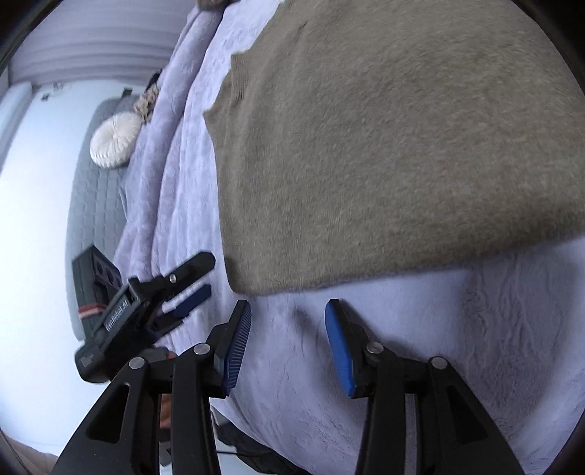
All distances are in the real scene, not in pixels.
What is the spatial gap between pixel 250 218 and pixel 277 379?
11.9 centimetres

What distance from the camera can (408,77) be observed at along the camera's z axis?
0.07 m

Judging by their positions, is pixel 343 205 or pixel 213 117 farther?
pixel 213 117

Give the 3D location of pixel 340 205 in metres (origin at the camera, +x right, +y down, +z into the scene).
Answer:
(0.024, -0.021, 0.105)

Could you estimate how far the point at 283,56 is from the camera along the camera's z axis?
13.3 centimetres

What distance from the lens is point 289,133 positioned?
5.10 inches

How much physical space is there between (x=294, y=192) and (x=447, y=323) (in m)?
0.10

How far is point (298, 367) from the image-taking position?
124 mm

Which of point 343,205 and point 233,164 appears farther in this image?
point 233,164

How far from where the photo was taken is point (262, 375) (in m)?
0.15

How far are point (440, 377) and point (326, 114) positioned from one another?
5.18 inches

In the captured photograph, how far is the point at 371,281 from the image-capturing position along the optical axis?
0.322 ft

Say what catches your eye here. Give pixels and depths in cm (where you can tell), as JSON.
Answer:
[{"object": "grey quilted mat", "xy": [91, 197]}, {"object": "round white cushion", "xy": [112, 143], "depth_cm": 85.1}, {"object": "sweater", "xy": [384, 154], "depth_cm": 8.4}]

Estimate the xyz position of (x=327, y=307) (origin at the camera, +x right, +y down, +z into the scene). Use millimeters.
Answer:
(18, 29, 107)

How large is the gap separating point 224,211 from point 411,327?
17.1 cm

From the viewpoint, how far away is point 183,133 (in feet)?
1.22

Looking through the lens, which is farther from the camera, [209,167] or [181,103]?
[181,103]

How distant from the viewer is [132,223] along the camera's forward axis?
0.65 m
